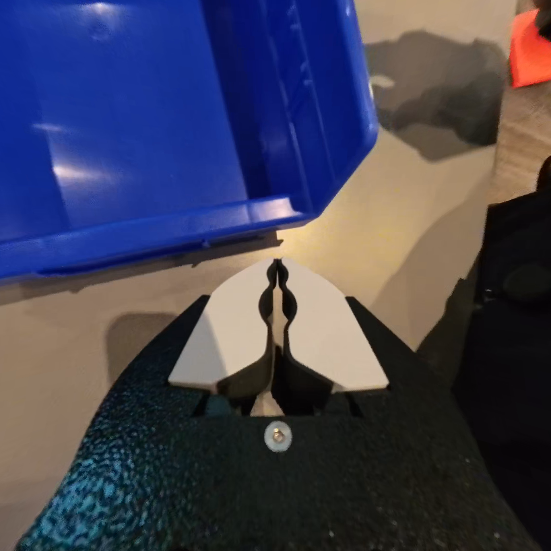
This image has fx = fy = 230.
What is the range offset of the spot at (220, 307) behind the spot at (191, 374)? 24 mm
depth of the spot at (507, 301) 181 mm
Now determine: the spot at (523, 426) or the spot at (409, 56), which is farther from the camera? the spot at (409, 56)
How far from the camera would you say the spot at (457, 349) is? 211 mm
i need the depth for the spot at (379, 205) 196 mm
